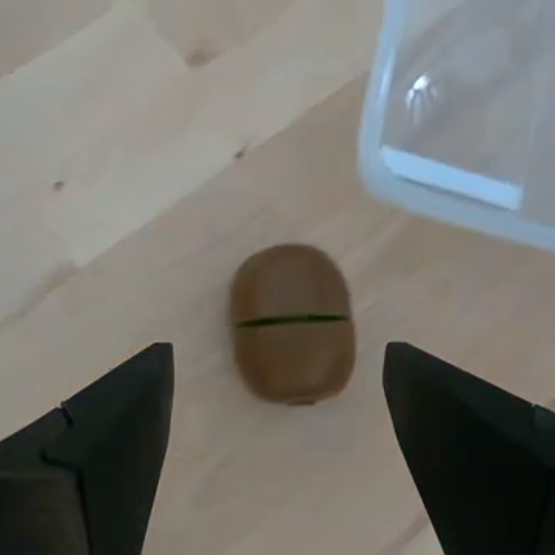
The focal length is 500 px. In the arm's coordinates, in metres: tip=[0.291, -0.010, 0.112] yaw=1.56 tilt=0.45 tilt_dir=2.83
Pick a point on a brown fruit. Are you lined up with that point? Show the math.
Brown fruit: at (295, 322)
Where the gripper would land: (231, 348)
Error right in the image ≈ 0.022 m
Error up in the image ≈ 0.010 m
Image right, in the arm's axes = (cos(yaw), sin(yaw)) = (cos(1.56), sin(1.56)) = (0.011, 1.000)
Image up, in the arm's axes = (-sin(yaw), cos(yaw)) = (-1.000, 0.011)
Move = error right × image right + error up × image up = 0.022 × (0.011, 1.000) + 0.010 × (-1.000, 0.011) = (-0.010, 0.022) m
Goal = tip + move = (0.291, -0.010) + (-0.010, 0.022) = (0.281, 0.012) m
Length of the move = √((-0.010)² + 0.022²) = 0.024 m
Lined up (within 0.02 m)? 0.024 ≥ 0.02, so no
